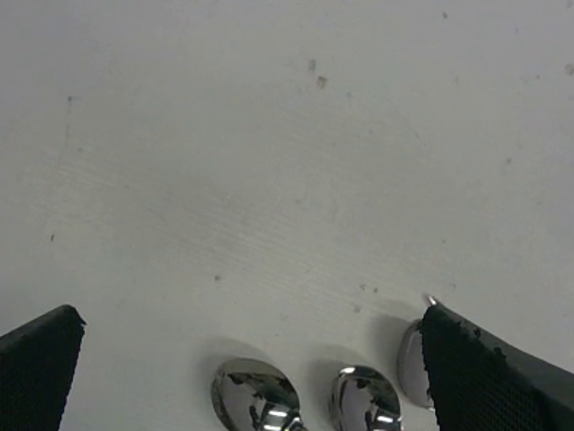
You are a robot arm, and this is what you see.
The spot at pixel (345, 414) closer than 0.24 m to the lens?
Nope
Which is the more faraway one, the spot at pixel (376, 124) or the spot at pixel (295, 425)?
spot at pixel (376, 124)
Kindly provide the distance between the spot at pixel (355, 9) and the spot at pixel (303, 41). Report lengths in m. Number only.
0.042
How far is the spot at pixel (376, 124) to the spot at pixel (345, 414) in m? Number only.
0.172
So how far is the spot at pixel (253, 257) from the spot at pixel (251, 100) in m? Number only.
0.091
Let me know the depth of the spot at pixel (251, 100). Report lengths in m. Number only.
0.335
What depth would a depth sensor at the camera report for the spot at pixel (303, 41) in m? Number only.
0.348
